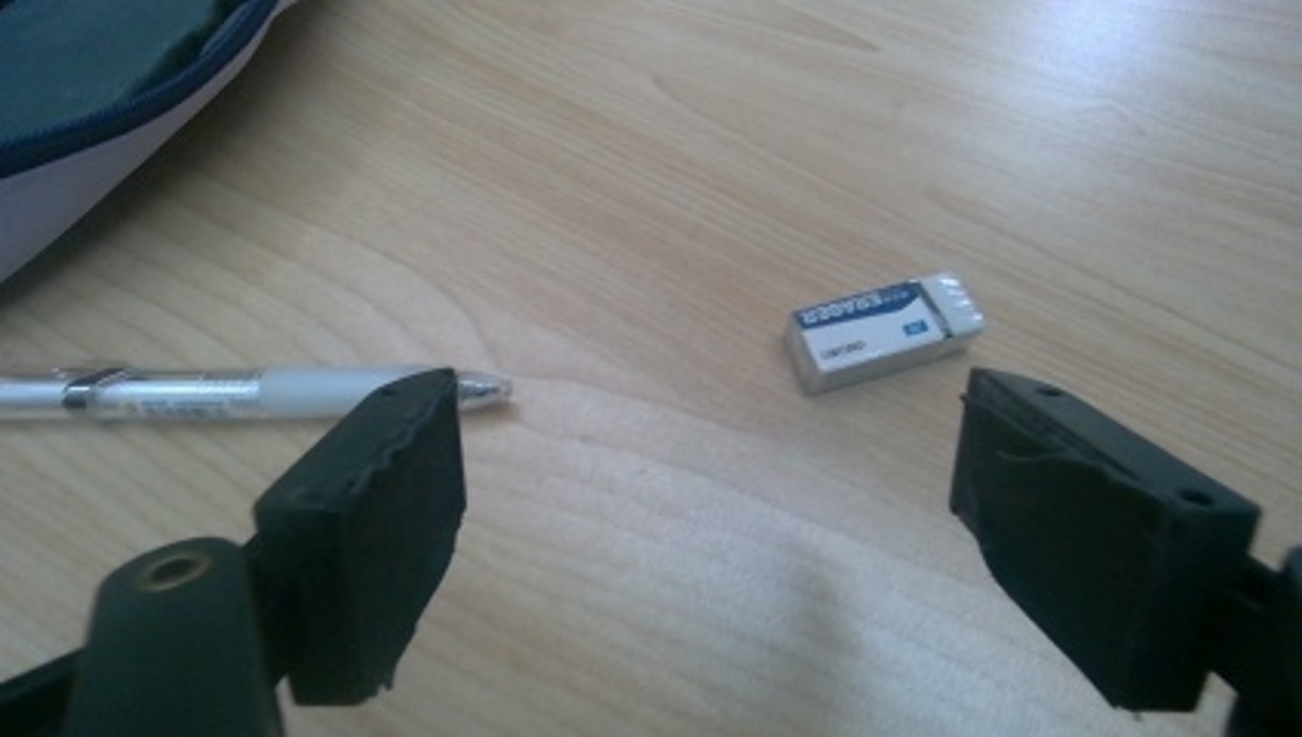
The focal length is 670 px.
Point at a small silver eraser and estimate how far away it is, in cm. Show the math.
Pixel: (879, 330)
Endpoints: (793, 354), (974, 307)
Size in the image = sqrt((974 - 793)^2 + (354 - 307)^2) = 187 px
Real size ≈ 4.4 cm
Depth = focal length * real size / size in the image = 670 * 4.4 / 187 = 15.8 cm
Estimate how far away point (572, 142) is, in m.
0.197
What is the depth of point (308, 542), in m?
0.063
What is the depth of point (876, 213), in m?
0.185
